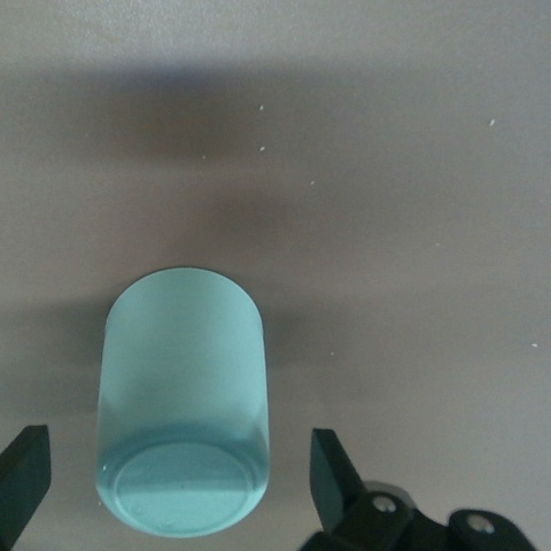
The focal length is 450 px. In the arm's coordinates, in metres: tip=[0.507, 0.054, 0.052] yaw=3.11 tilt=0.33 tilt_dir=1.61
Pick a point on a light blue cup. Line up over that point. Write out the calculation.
Light blue cup: pixel (184, 436)
Spot straight below the gripper: (184, 438)
Gap right in the image: about 0.002 m
Gap up in the image: about 0.027 m
Image right, in the arm's axes = (cos(yaw), sin(yaw)) = (cos(3.11), sin(3.11)) = (-1.000, 0.032)
Image up, in the arm's axes = (-sin(yaw), cos(yaw)) = (-0.032, -1.000)
Move = gap right * image right + gap up * image up = 0.002 * (-1.000, 0.032) + 0.027 * (-0.032, -1.000) = (-0.003, -0.027) m
Goal = tip + move = (0.507, 0.054) + (-0.003, -0.027) = (0.504, 0.027) m
Distance to move = sqrt((-0.003)^2 + (-0.027)^2) = 0.027 m
Lined up before moving (within 0.02 m)? 0.027 >= 0.02, so no
